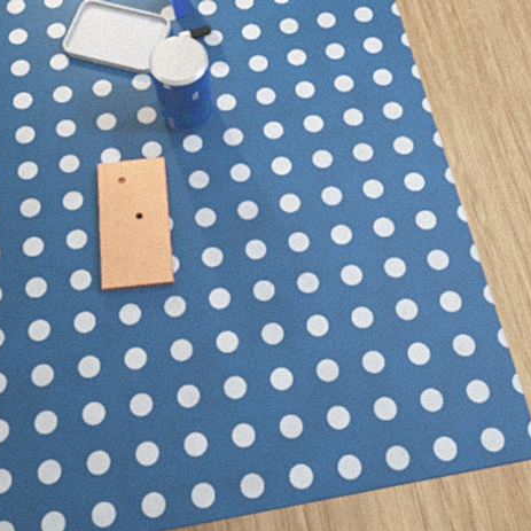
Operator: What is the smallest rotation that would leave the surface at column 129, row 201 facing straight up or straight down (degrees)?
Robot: 0°.
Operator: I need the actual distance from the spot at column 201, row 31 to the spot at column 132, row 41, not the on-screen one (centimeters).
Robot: 10.3cm.
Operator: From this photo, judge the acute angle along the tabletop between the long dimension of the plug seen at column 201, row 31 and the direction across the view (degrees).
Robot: 20°.
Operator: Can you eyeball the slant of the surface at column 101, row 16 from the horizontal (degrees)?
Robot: 0°.
